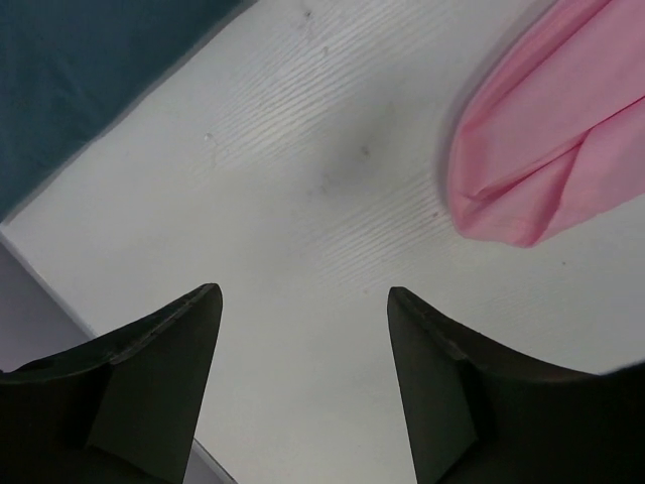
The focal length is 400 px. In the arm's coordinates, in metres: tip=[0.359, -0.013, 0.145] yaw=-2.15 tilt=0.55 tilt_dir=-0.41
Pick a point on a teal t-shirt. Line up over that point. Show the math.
Teal t-shirt: at (71, 71)
Going straight down, the gripper lands at: (330, 211)
Error right in the image ≈ -0.153 m
Error up in the image ≈ 0.088 m
Image right, in the arm's axes = (cos(yaw), sin(yaw)) = (cos(-2.15), sin(-2.15)) = (-0.547, -0.837)
Image up, in the arm's axes = (-sin(yaw), cos(yaw)) = (0.837, -0.547)
Move = error right × image right + error up × image up = -0.153 × (-0.547, -0.837) + 0.088 × (0.837, -0.547) = (0.157, 0.080) m
Goal = tip + move = (0.359, -0.013) + (0.157, 0.080) = (0.516, 0.067) m
Length of the move = √(0.157² + 0.080²) = 0.176 m
Already lined up (within 0.02 m)? 0.176 ≥ 0.02, so no
